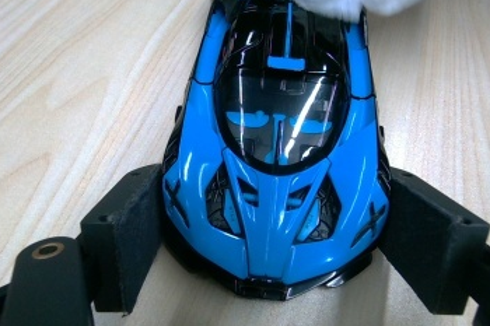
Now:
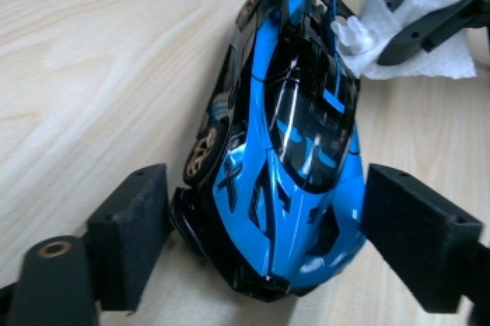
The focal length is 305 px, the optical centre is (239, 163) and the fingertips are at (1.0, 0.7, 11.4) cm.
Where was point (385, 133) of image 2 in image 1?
[438, 60]
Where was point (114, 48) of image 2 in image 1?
[107, 67]
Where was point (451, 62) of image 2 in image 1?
out of view
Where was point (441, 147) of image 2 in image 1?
out of view
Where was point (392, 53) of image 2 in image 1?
out of view
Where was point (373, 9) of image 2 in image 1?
out of view
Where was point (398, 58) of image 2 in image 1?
out of view
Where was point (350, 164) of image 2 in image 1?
[359, 112]
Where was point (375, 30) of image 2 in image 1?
out of view
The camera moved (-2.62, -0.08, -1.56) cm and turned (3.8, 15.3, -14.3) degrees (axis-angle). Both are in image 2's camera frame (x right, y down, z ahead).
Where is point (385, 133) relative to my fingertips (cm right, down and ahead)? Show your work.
In image 1: (438, 60)
Lens distortion: small
Corrected for the turn = (438, 60) rotated by (-3.8, -15.3, 14.3) degrees = (349, 129)
Parallax in x = 349 - 385 = -36 px
Pixels from centre = 349 - 239 = 110 px
Depth = (focal length * move right - pixels from centre * move ahead) / parallax = (305 * (-2.62) - 110 * (-1.56)) / (-36) = (-799.1 - (-171.6)) / (-36) = -627.5 / (-36) = 17.4 cm
Right of the camera = (x - centre x) * depth / focal length = (385 - 239) * 17.4 / 305 = 8.3 cm
Down from the camera = (y - centre y) * depth / focal length = (133 - 163) * 17.4 / 305 = -1.7 cm
Offset = (right, down, depth) - fingertips = (8.3, -1.7, 17.4) - (1.0, 0.7, 11.4) = (7.3, -2.4, 6.0) cm
Between the fingers? no
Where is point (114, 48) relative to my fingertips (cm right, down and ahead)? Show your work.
In image 1: (107, 67)
Lens distortion: small
Corrected for the turn = (107, 67) rotated by (-3.8, -15.3, 14.3) degrees = (32, 31)
Parallax in x = 32 - 114 = -82 px
Pixels from centre = 32 - 239 = -207 px
Depth = (focal length * move right - pixels from centre * move ahead) / parallax = (305 * (-2.62) - (-207) * (-1.56)) / (-82) = (-799.1 - 322.92) / (-82) = -1122.02 / (-82) = 13.7 cm
Right of the camera = (x - centre x) * depth / focal length = (114 - 239) * 13.7 / 305 = -5.6 cm
Down from the camera = (y - centre y) * depth / focal length = (48 - 163) * 13.7 / 305 = -5.2 cm
Offset = (right, down, depth) - fingertips = (-5.6, -5.2, 13.7) - (1.0, 0.7, 11.4) = (-6.6, -5.9, 2.3) cm
Between the fingers? no
